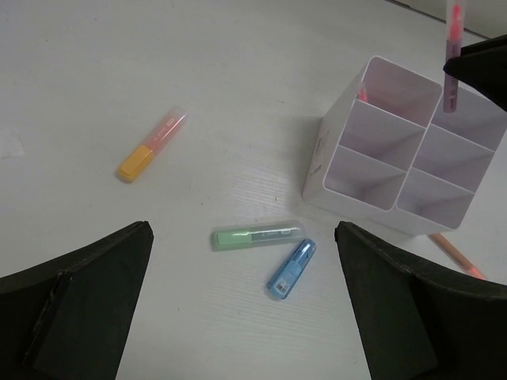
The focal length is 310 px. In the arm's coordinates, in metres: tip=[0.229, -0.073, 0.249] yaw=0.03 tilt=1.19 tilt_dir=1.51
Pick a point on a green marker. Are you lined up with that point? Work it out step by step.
Green marker: at (234, 237)
Spot straight below the gripper: (208, 264)
Offset right in the image ≈ 0.030 m
Offset up in the image ≈ 0.031 m
Image right, in the arm's axes = (cos(yaw), sin(yaw)) = (cos(0.03), sin(0.03)) = (1.000, 0.030)
Image up, in the arm's axes = (-sin(yaw), cos(yaw)) = (-0.030, 1.000)
Move = offset right × image right + offset up × image up = 0.030 × (1.000, 0.030) + 0.031 × (-0.030, 1.000) = (0.029, 0.032) m
Goal = tip + move = (0.229, -0.073) + (0.029, 0.032) = (0.258, -0.041) m
Length of the move = √(0.029² + 0.032²) = 0.043 m
Lined up (within 0.02 m)? 0.043 ≥ 0.02, so no
